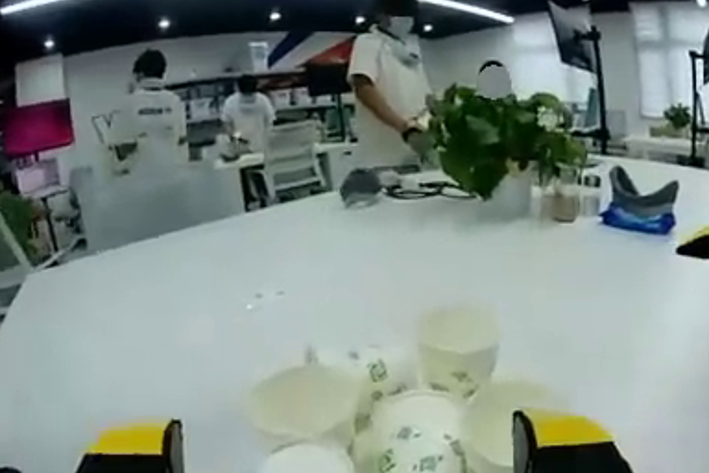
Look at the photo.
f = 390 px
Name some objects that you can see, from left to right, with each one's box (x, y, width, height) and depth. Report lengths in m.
pink monitor screen: [4, 100, 70, 57]; 1.938 m
white paper cup: [246, 364, 114, 83]; 0.234 m
white office chair: [264, 120, 65, 83]; 3.066 m
white paper cup: [305, 346, 112, 86]; 0.306 m
black computer monitor: [305, 63, 44, 35]; 3.944 m
white paper cup: [419, 305, 81, 94]; 0.279 m
green potted plant: [430, 85, 155, 131]; 0.761 m
black computer monitor: [548, 2, 48, 72]; 1.730 m
small glass jar: [550, 166, 32, 56]; 0.770 m
blue wipes package: [602, 205, 74, 30]; 0.689 m

